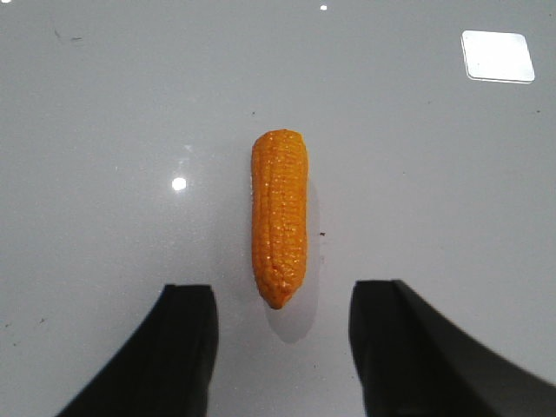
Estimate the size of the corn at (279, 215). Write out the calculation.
Physical span: about 13.2 cm
Opposite edges: (279, 130), (279, 307)
Apparent span = 307 - 130 = 177 px
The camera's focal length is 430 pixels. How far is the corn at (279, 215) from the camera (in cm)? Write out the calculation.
Distance = focal length * physical span / apparent span = 430 * 13.2 / 177 = 32.1 cm
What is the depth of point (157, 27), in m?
0.44
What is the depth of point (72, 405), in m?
0.07
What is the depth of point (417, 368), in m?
0.08
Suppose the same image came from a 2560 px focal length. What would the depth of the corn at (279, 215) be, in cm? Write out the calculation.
Distance = focal length * physical span / apparent span = 2560 * 13.2 / 177 = 190.9 cm
